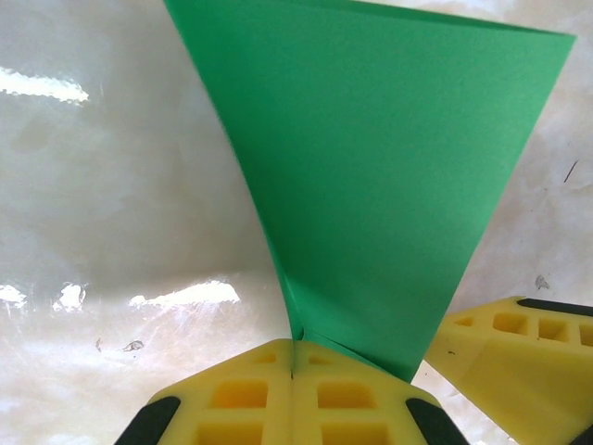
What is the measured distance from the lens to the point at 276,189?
107mm

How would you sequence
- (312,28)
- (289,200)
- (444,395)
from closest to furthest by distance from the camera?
(312,28), (289,200), (444,395)

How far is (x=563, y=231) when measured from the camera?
16.6 centimetres

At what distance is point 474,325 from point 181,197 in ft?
0.336

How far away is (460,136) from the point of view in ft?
0.268

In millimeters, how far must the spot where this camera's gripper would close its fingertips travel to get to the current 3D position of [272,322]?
35

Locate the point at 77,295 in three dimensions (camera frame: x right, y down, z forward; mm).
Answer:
(-61, 20, 103)

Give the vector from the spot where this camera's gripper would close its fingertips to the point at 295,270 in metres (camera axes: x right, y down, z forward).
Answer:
(0.001, -0.020, 0.025)

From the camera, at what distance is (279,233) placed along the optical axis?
11.4 centimetres

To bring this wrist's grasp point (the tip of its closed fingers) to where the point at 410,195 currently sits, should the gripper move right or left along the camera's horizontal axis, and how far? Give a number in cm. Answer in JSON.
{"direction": "right", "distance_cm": 3.0}

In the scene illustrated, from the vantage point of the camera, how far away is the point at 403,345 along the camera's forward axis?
0.382 ft

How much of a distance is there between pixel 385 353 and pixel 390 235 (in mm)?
44

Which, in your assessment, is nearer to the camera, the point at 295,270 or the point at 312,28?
the point at 312,28

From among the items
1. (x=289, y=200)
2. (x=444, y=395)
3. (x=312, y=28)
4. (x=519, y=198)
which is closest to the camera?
(x=312, y=28)

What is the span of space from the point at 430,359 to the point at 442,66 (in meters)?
0.099

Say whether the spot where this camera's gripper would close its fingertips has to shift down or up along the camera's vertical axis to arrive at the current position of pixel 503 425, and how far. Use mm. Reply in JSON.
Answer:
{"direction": "down", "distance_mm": 35}

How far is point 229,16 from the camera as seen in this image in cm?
8.7

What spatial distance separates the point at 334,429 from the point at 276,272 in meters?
0.067

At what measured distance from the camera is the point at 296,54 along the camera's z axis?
0.087m

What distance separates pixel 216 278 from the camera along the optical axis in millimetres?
115

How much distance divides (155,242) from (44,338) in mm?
42

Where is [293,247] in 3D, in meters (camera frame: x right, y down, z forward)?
(0.001, 0.007, 0.115)

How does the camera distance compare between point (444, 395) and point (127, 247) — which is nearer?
point (127, 247)

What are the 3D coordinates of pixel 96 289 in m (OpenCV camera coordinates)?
(-0.056, 0.018, 0.104)

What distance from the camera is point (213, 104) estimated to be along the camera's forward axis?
9.8 cm
